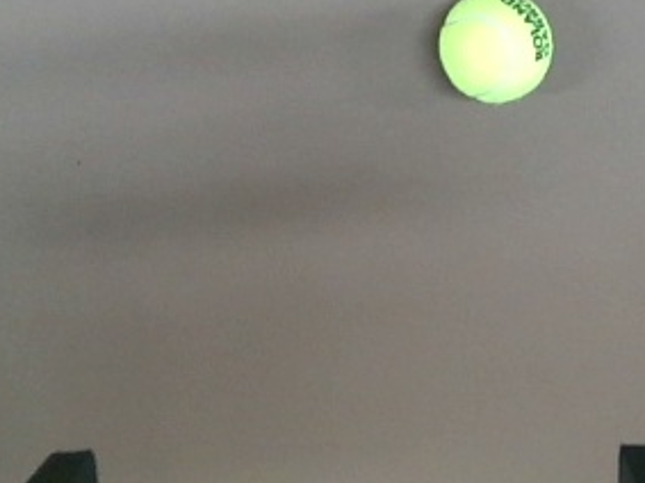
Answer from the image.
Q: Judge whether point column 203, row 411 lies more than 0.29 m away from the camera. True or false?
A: true
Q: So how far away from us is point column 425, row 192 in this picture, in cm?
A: Depth: 59.1 cm.
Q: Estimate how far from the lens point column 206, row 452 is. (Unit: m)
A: I'd say 0.694 m.
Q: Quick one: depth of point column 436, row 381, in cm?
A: About 64.7 cm.
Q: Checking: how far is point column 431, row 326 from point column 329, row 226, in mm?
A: About 103 mm.
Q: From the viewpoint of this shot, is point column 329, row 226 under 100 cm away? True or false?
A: true
